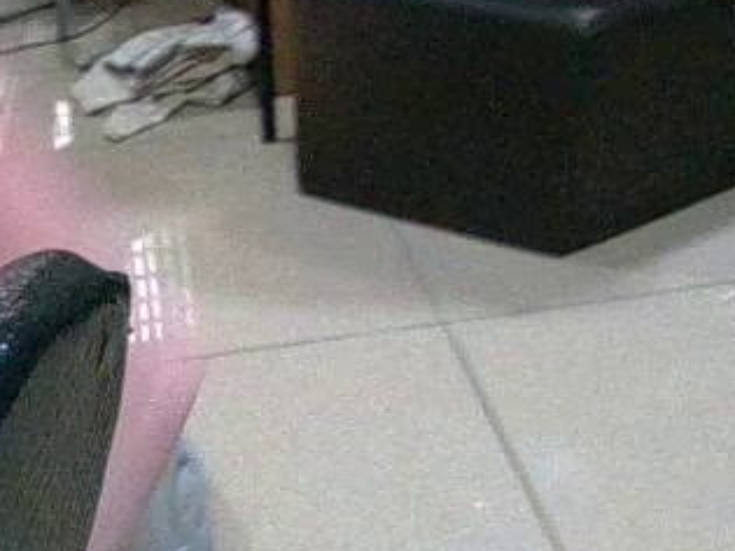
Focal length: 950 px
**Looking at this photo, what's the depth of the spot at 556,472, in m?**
0.750 m

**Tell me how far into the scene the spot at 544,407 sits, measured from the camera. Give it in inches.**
31.7 in

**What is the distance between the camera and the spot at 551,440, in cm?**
77.8 cm

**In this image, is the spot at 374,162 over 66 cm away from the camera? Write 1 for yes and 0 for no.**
1

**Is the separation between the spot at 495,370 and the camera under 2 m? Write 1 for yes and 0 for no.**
1

